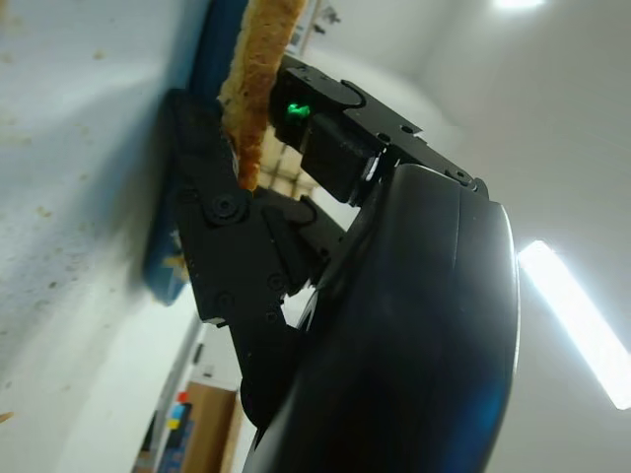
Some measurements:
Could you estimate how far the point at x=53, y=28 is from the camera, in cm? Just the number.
4.1
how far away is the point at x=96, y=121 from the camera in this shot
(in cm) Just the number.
6.1
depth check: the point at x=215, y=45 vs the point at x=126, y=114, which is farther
point at x=215, y=45
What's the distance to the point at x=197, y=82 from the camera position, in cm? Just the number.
10.6
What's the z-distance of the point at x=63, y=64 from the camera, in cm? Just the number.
4.6
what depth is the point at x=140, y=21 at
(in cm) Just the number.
6.2
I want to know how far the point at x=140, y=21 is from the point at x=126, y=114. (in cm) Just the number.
2.1
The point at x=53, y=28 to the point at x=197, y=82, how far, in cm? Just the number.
6.9
